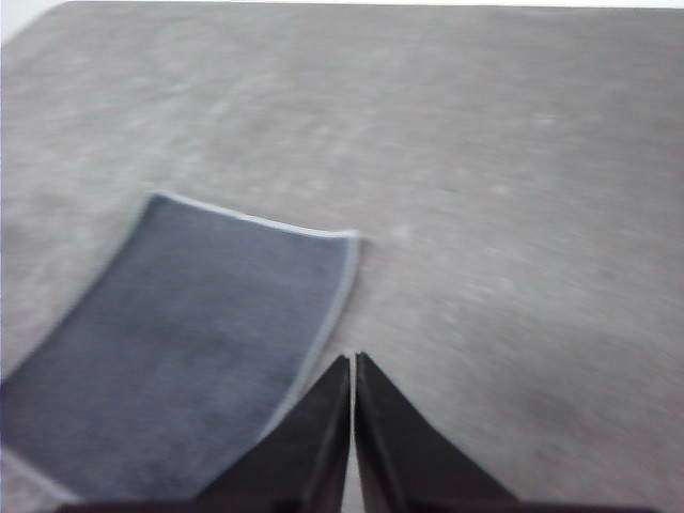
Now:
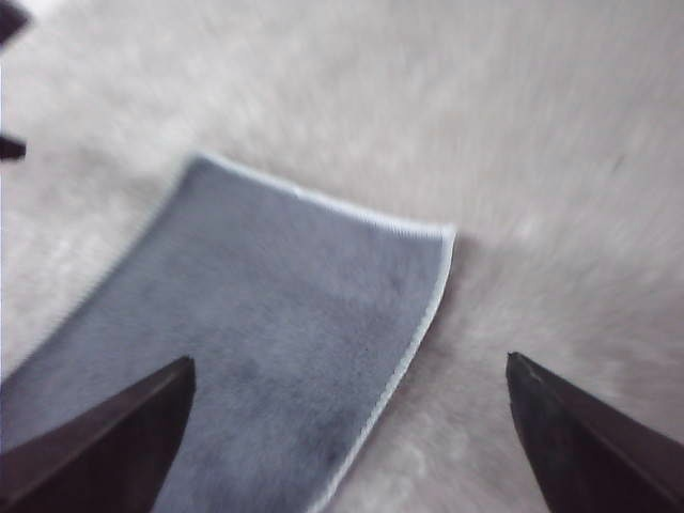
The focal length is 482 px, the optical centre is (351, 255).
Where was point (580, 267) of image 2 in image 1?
[430, 251]
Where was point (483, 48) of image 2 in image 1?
[364, 116]
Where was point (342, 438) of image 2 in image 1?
[294, 369]
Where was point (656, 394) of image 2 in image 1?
[471, 314]
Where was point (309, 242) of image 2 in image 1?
[255, 251]
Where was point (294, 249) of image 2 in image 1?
[244, 257]
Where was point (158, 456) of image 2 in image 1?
on the gripper
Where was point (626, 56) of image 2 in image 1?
[452, 123]
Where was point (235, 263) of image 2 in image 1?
[199, 270]
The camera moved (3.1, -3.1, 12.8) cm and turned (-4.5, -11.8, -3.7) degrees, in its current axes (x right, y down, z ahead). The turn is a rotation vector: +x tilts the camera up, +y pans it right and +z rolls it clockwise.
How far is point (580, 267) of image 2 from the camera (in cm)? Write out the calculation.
Same point in image 1: (430, 251)
Lens distortion: small
Corrected for the turn = (430, 251) rotated by (4.5, 11.8, 3.7) degrees = (539, 220)
Shift in y = 220 − 267 = -47 px
Pixels from centre = 220 − 255 = -35 px
Depth = (focal length × move down − pixels from centre × move ahead) / shift = (482 × (-3.1) − (-35) × 12.8) / (-47) = (-1494.2 − (-448)) / (-47) = -1046.2 / (-47) = 22.3 cm
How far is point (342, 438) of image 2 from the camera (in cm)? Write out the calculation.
Same point in image 1: (294, 369)
Lens distortion: small
Corrected for the turn = (294, 369) rotated by (4.5, 11.8, 3.7) degrees = (388, 329)
Shift in y = 329 − 438 = -109 px
Pixels from centre = 329 − 255 = 74 px
Depth = (focal length × move down − pixels from centre × move ahead) / shift = (482 × (-3.1) − 74 × 12.8) / (-109) = (-1494.2 − 947.2) / (-109) = -2441.4 / (-109) = 22.4 cm
